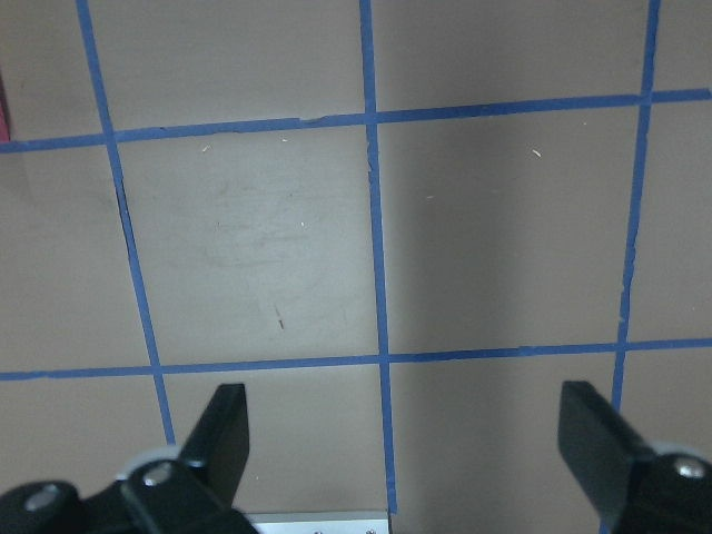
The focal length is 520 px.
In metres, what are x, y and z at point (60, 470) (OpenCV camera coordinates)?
(-0.346, 0.233, 0.587)

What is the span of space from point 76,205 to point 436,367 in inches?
15.24

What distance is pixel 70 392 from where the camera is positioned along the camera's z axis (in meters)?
0.556

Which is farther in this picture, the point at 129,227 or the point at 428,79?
the point at 129,227

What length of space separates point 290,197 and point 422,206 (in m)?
0.123

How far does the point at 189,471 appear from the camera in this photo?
0.106m

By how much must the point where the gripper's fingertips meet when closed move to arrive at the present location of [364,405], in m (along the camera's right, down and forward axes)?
(-0.012, 0.111, 0.394)

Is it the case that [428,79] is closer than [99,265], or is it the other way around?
[428,79]

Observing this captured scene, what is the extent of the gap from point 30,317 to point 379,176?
0.385 metres

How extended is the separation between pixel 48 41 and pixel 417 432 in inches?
20.18

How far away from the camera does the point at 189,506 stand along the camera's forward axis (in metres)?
0.087

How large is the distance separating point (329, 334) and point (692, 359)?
0.370 m

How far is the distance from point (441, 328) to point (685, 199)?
0.256m

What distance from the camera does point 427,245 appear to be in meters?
0.497

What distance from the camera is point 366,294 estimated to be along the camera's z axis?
514mm

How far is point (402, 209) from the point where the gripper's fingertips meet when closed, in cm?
34.1

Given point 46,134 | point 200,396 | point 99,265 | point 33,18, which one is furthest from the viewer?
point 200,396

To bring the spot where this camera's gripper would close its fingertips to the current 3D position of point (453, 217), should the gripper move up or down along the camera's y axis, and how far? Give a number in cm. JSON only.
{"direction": "up", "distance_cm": 8.3}

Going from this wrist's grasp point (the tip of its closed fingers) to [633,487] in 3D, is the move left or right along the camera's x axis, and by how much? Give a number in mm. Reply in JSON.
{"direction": "right", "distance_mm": 42}

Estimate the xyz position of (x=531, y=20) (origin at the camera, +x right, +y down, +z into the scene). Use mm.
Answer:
(139, -205, 435)

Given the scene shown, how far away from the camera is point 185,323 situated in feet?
1.734

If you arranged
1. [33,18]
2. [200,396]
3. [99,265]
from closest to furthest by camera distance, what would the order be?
[33,18], [99,265], [200,396]

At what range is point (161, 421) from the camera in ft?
1.851

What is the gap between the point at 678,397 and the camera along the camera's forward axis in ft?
1.777

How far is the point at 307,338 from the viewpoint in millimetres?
531

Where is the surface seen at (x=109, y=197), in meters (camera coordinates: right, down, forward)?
(-0.241, -0.064, 0.491)
